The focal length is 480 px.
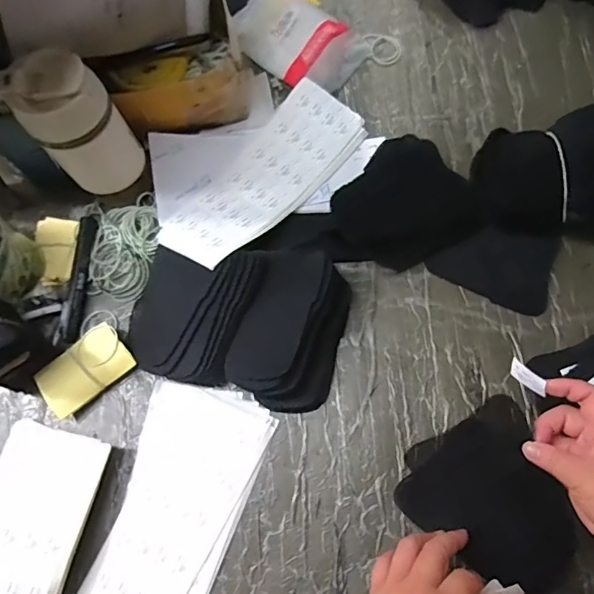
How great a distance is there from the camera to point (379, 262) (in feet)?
1.75

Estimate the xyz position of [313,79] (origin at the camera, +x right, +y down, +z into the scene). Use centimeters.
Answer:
(2.4, -26.2, 61.3)

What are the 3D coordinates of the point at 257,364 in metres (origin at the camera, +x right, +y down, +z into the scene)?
(-0.038, 0.068, 0.476)

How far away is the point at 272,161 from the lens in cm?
60.0

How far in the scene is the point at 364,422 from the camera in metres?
0.48

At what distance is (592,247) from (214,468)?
1.558 ft

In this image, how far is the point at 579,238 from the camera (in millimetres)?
512

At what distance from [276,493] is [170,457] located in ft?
0.38

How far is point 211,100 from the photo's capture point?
0.58 metres

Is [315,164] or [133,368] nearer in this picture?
[133,368]

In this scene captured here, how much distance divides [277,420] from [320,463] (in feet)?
0.21

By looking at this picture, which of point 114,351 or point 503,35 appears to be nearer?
point 114,351

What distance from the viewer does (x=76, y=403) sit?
522mm

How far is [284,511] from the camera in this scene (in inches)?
18.17

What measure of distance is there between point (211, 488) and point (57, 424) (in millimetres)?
183

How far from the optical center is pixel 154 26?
0.58 m

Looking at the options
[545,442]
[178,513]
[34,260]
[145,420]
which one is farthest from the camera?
[34,260]

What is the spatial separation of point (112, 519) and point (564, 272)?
54.1 centimetres

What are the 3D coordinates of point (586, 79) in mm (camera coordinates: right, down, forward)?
(361, -269, 583)

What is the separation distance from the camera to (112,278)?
0.57 m

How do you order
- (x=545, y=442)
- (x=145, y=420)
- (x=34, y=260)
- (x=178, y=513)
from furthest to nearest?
(x=34, y=260)
(x=145, y=420)
(x=178, y=513)
(x=545, y=442)

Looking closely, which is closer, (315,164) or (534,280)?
(534,280)

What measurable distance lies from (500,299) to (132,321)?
16.06 inches
